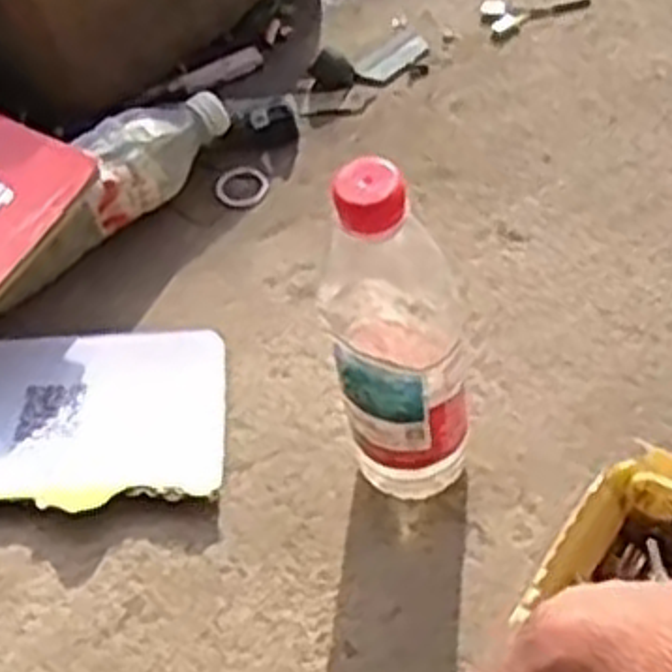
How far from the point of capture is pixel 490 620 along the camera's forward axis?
2.078 feet

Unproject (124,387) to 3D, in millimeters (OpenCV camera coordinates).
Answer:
(-123, 30, 733)

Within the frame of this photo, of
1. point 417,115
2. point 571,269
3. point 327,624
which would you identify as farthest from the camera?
point 417,115

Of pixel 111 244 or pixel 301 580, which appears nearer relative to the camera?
pixel 301 580

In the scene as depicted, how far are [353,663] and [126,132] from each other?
14.05 inches

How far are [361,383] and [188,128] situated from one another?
26.5cm

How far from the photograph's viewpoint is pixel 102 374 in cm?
74.4

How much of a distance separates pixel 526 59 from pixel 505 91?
0.113 ft

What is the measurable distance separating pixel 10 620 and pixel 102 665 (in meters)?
0.06

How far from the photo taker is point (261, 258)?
31.13 inches

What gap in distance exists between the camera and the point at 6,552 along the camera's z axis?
685 mm

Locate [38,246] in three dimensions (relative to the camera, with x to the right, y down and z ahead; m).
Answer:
(-0.177, -0.054, 0.744)

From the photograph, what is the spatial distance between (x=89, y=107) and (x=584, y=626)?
639 millimetres

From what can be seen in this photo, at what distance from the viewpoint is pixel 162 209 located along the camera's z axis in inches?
32.23

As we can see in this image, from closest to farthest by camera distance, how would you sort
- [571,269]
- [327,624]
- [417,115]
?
1. [327,624]
2. [571,269]
3. [417,115]

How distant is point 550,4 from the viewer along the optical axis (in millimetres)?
884

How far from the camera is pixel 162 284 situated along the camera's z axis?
2.603ft

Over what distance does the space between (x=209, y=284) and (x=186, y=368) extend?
2.82 inches

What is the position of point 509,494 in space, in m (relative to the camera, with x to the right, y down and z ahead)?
(0.094, 0.086, 0.675)

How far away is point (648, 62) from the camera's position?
0.84m

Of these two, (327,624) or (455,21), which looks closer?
(327,624)

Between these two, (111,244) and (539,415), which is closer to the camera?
(539,415)

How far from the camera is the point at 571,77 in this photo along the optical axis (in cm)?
84.7
